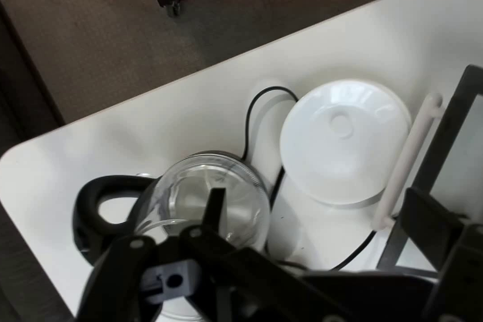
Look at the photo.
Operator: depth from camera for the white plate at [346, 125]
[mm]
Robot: 443 millimetres.
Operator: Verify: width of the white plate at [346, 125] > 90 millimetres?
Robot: Yes.
